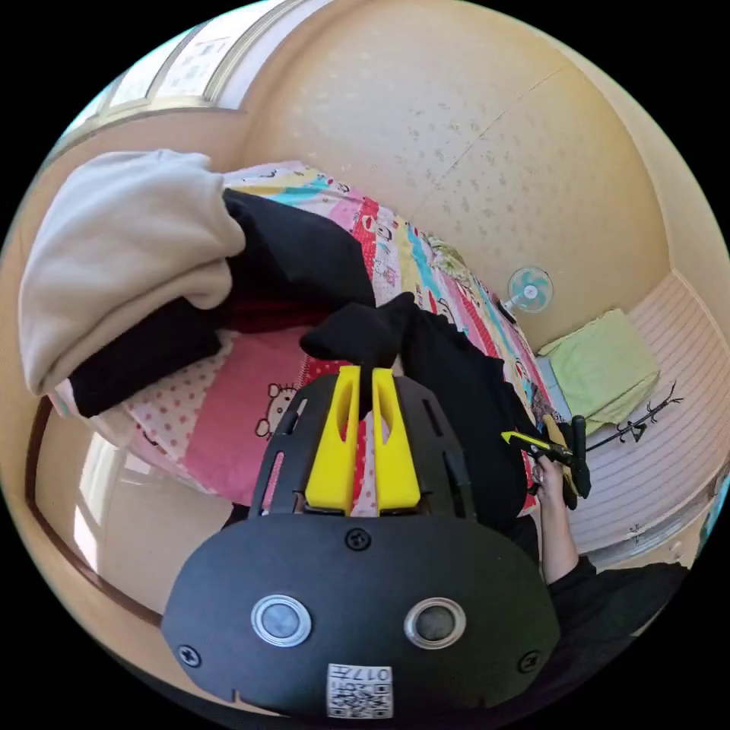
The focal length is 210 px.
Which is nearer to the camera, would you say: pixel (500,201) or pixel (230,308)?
pixel (230,308)
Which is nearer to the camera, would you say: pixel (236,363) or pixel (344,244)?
pixel (236,363)
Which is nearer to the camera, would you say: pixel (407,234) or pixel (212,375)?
pixel (212,375)
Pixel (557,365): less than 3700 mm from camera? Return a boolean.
true
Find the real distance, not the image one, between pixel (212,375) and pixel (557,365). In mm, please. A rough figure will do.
2977
